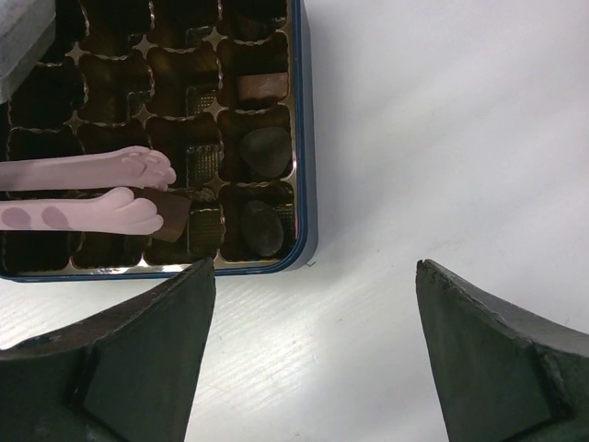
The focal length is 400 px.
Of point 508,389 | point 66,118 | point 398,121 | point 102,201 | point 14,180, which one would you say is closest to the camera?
point 508,389

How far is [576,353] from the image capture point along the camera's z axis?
2.34 inches

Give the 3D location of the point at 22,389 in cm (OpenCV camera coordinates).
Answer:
(-3.6, 2.2, 5.5)

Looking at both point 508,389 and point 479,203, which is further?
point 479,203

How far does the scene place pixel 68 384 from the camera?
64 mm

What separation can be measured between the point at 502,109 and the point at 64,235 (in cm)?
29.7

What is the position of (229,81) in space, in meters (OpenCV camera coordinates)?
(-0.039, -0.084, 0.243)

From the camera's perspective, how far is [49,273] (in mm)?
231

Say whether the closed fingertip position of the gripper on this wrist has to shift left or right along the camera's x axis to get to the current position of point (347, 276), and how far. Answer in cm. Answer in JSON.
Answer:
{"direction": "right", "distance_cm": 2.6}

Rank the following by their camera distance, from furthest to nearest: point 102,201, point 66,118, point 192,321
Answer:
point 66,118 > point 102,201 > point 192,321

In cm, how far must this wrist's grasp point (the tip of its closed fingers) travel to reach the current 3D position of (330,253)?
10.7

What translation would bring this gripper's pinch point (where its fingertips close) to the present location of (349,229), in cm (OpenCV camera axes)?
(2.8, -1.2, 10.5)

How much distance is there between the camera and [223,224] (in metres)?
0.23

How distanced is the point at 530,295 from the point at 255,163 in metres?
0.18

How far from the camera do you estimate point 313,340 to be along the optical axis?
0.822 feet

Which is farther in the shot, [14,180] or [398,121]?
[398,121]

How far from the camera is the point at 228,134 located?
23.5 centimetres

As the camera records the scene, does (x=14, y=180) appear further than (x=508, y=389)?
Yes

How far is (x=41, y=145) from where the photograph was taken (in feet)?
0.85

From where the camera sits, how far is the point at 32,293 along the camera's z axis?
28.6cm

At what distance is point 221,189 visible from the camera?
0.22m

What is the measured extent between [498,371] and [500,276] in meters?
0.18

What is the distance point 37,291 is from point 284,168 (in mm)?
196

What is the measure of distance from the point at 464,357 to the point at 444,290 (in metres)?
0.02

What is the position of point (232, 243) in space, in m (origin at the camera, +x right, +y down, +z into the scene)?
(-0.035, 0.013, 0.227)

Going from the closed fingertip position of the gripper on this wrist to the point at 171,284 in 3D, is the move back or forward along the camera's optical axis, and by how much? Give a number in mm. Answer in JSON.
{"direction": "back", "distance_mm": 34}

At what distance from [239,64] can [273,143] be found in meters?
0.05
